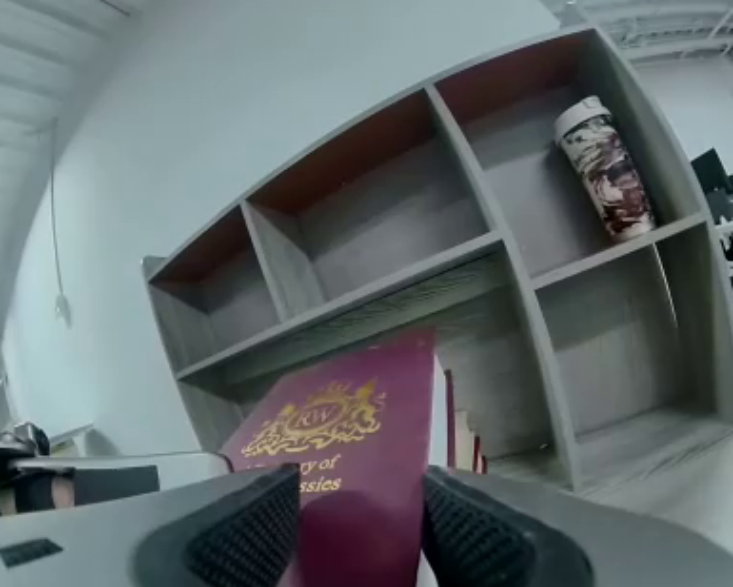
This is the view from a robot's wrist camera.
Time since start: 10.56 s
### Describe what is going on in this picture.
A gripper with two dark textured fingers is at a maroon book with gold lettering and a crest on its cover, and more books are behind it. Beyond it is a grey wood-look shelf unit, mostly empty apart from a tumbler with a swirled pattern. The view is tilted and wide, with a pale wall behind the shelf.

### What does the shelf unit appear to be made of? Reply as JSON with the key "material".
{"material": "wood or wood-look board"}

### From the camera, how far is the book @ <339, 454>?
4.9 inches

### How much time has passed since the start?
10.56 s have passed since the start.

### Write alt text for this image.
A gripper at a maroon book in front of a grey shelf unit, seen at a tilt.

